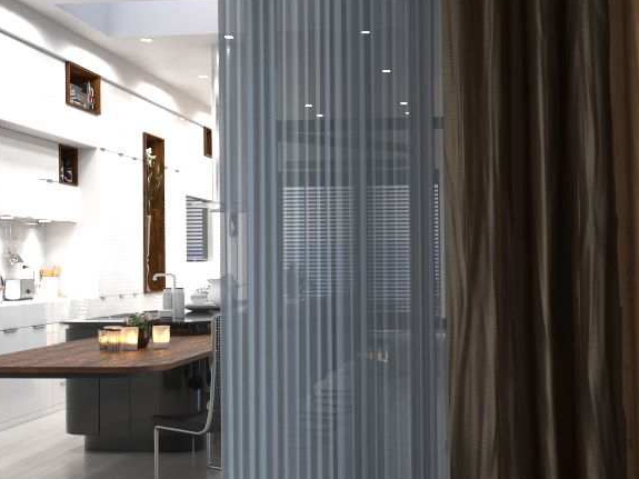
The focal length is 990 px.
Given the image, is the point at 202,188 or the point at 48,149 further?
the point at 202,188

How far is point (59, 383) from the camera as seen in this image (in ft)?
28.6

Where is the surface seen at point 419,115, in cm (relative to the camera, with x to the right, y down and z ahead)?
(23, -28, 224)

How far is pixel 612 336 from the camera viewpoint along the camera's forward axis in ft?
6.94

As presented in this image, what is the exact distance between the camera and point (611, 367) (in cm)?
211

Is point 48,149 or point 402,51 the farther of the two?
point 48,149

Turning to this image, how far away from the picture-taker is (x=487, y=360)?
2.07 m

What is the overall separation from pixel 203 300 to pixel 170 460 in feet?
6.15

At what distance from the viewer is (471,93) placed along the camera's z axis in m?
2.11

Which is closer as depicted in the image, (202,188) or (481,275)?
(481,275)

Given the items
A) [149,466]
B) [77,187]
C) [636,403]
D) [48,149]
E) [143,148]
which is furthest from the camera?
[143,148]

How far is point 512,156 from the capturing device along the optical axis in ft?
7.02

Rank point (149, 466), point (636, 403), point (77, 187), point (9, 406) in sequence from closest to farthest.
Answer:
1. point (636, 403)
2. point (149, 466)
3. point (9, 406)
4. point (77, 187)

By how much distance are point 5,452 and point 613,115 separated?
566cm

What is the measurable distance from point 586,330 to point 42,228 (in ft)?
27.0

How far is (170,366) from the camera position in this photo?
472cm

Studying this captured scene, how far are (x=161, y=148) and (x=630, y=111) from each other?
9.73 meters

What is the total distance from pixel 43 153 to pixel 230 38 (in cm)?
701

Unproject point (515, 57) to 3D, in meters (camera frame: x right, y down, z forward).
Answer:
(0.43, -0.40, 2.15)

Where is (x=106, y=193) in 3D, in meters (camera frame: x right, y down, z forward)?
(-2.08, -0.44, 9.82)

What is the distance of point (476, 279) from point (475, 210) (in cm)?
15

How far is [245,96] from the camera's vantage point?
2.34 metres

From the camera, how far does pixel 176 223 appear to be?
11.9m
